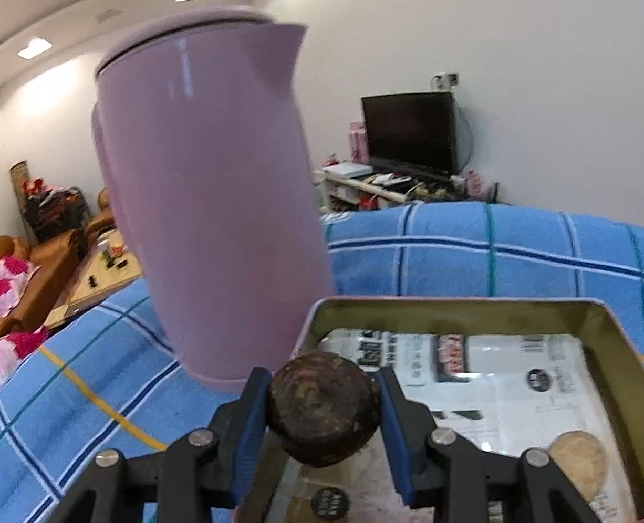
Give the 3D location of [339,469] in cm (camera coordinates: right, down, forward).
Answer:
(0.9, 10.5, 13.9)

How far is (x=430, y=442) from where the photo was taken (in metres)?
0.07

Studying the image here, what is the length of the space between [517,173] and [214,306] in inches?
61.52

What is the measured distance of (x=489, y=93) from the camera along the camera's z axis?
1.26 m

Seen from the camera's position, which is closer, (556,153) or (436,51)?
(556,153)

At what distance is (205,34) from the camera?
0.12 metres

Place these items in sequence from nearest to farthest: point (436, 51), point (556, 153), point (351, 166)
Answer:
point (556, 153), point (436, 51), point (351, 166)

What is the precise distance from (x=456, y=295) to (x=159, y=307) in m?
0.22

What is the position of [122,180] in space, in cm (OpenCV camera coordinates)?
(-11.1, -4.8, 15.2)

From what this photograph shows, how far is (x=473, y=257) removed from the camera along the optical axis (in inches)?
9.52

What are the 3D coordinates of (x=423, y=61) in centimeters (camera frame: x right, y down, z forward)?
(57.6, -117.9, 154.2)

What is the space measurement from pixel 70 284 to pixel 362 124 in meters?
2.12

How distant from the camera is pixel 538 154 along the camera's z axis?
1.15m

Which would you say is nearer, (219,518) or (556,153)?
(219,518)

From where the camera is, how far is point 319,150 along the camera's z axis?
3080mm

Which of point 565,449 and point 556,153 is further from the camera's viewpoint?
point 556,153

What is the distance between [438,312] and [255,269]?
0.375 ft

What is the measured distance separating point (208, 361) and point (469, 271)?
8.09 inches

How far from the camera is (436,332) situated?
0.20 metres

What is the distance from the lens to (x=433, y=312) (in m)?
0.19

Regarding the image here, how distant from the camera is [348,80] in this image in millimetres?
2247

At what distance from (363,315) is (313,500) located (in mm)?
118

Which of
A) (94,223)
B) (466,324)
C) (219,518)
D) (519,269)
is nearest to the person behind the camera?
(219,518)
